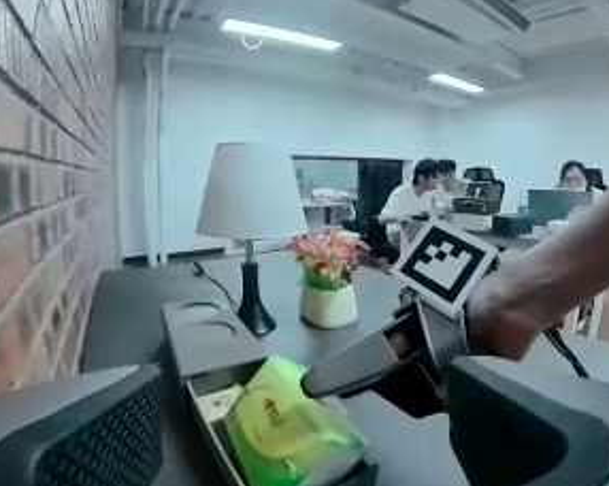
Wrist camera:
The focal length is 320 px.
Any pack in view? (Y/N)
Y

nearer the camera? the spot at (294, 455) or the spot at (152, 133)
spot at (294, 455)

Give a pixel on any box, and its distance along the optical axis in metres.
(188, 342), 0.45 meters

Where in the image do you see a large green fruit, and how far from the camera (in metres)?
Large green fruit not visible

